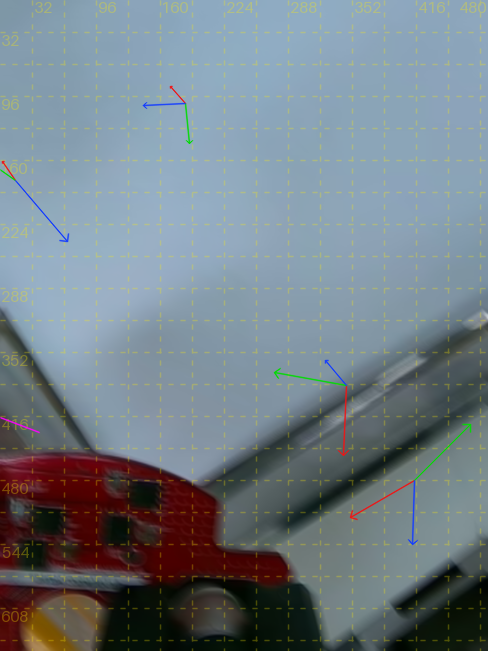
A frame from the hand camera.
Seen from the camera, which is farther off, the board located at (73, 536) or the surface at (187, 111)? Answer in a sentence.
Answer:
The surface at (187, 111) is the farther one.
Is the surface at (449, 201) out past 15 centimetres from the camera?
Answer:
Yes
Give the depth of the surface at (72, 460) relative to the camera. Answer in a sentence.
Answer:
Its depth is about 10.9 centimetres.
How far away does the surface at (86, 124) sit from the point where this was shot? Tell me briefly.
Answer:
Looks like 19.0 centimetres.
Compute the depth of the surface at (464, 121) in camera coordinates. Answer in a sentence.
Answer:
The surface at (464, 121) sits about 24.1 centimetres away.
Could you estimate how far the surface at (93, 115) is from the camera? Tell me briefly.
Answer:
Approximately 19.0 centimetres.
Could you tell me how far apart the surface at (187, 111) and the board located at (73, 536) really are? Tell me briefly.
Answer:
Looks like 15.2 centimetres.
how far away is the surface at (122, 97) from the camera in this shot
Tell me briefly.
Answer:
About 19.2 centimetres from the camera.
